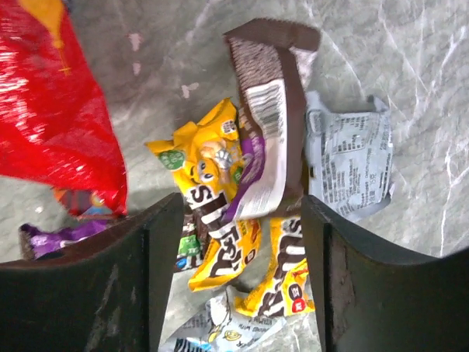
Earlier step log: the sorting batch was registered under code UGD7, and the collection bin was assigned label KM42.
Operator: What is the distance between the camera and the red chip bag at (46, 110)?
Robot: 4 inches
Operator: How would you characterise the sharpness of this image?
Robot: Somewhat soft and slightly blurry.
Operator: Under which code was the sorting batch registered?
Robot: The sorting batch was registered under code UGD7.
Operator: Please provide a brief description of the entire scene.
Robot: Several shiny wrappers in red, yellow, purple, brown and silver lie scattered and overlapping on a grey, streaked surface. Two dark gripper fingers extend into view from the bottom of the photo.
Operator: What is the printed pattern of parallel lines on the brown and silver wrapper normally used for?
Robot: It is a barcode, which is normally scanned to identify a product.
